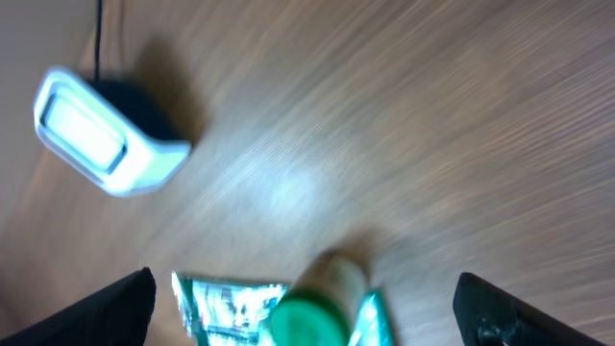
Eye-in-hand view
**Question:** distance left right from fingers to the white-rimmed scanner?
**Answer:** left by 19.2 centimeters

**Question:** need to line up on the small round container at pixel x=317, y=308, how much each way
**Answer:** right by 0.9 centimeters; down by 12.1 centimeters

**Question:** From the fingertips, how far forward (along the gripper axis) is the white-rimmed scanner?
**Answer:** 20.8 centimeters

**Question:** What distance along the pointing axis separates the jaws from the small round container?
**Answer:** 9.9 centimeters

